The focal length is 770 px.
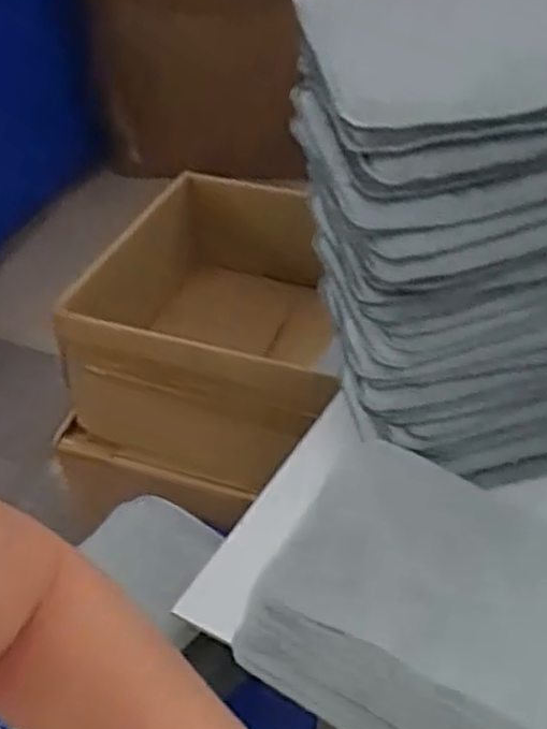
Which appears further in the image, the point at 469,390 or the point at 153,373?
the point at 153,373

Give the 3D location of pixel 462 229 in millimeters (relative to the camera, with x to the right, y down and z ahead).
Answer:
(113, -76, 468)

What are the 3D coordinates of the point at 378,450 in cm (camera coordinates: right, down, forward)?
(8.5, 7.1, 61.2)

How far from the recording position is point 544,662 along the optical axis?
46.6 cm

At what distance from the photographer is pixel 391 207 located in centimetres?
46.0

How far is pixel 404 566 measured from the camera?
0.537 metres

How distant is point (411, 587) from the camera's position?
52.5cm

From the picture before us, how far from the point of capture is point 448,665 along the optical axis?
473 mm

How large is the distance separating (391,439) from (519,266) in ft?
0.580

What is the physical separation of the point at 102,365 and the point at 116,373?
18mm

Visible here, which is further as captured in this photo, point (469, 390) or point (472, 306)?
point (469, 390)

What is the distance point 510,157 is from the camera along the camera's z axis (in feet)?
1.480

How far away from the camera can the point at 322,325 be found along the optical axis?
1.273 m

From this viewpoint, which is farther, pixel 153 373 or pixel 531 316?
pixel 153 373

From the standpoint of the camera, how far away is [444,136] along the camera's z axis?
43.3 centimetres

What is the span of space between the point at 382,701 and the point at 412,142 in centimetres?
34.6

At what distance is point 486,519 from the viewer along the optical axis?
545mm

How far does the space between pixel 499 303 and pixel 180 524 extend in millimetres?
404

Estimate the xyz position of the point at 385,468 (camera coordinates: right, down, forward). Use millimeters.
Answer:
(88, 83, 595)

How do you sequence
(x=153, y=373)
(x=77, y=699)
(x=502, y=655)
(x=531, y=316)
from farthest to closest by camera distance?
(x=153, y=373) → (x=531, y=316) → (x=502, y=655) → (x=77, y=699)

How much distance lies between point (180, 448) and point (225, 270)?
43.1 cm

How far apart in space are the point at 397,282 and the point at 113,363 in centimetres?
53.6

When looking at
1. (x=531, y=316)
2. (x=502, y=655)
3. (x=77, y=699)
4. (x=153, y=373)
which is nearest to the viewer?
(x=77, y=699)
